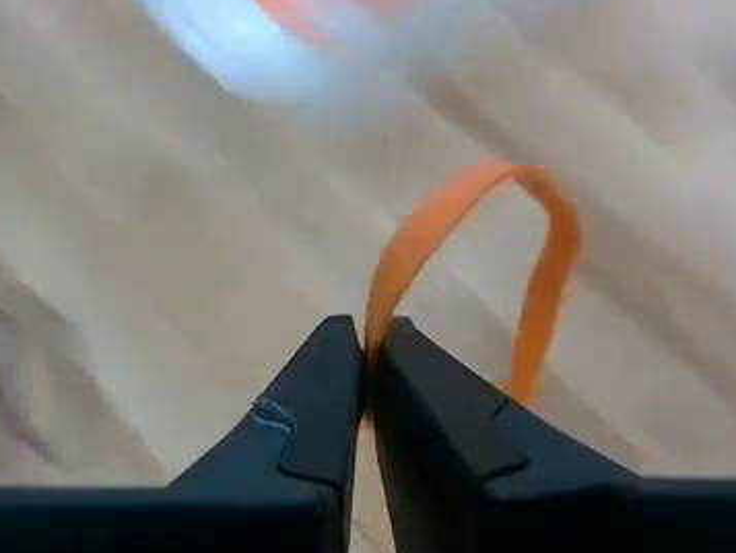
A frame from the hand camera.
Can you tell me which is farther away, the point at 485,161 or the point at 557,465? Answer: the point at 485,161
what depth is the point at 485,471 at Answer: 6.3 cm
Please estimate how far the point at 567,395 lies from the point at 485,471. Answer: 18.6 cm
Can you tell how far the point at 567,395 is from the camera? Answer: 23.9 cm
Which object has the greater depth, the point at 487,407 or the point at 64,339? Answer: the point at 64,339
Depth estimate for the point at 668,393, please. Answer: 23.4 cm
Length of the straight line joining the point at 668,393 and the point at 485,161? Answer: 10.0 cm
